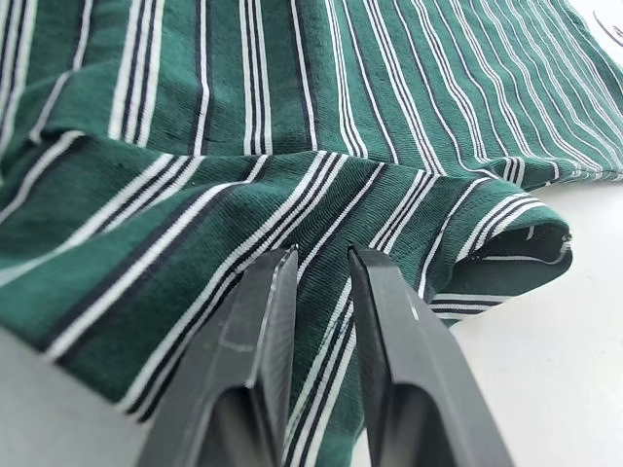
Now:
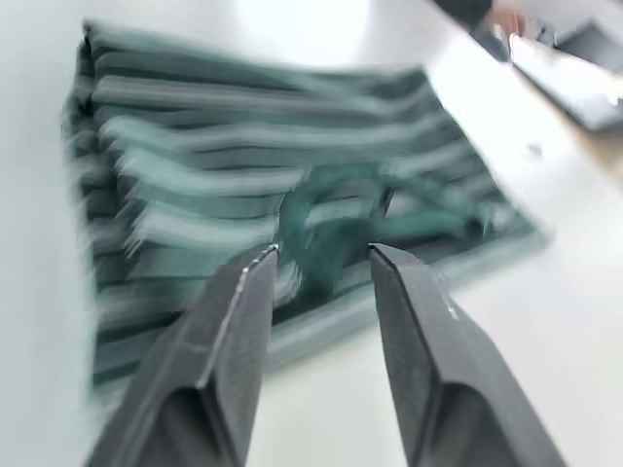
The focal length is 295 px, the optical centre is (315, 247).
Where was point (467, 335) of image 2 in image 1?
on the gripper
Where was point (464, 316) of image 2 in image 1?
on the gripper
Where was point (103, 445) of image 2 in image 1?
on the gripper
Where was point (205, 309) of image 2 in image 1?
on the gripper
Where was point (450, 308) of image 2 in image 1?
on the gripper
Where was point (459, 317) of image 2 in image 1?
on the gripper
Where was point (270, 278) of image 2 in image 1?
on the gripper
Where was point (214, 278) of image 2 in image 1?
on the gripper
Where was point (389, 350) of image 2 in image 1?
on the gripper
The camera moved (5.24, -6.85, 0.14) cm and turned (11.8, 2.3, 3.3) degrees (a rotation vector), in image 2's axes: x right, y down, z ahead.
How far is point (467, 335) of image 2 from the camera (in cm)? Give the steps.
Match in image 1: it moves with the camera, so can't triangulate
Depth ≈ 5.9 cm
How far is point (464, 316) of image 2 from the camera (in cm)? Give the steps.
Match in image 1: it moves with the camera, so can't triangulate
Depth ≈ 6.2 cm
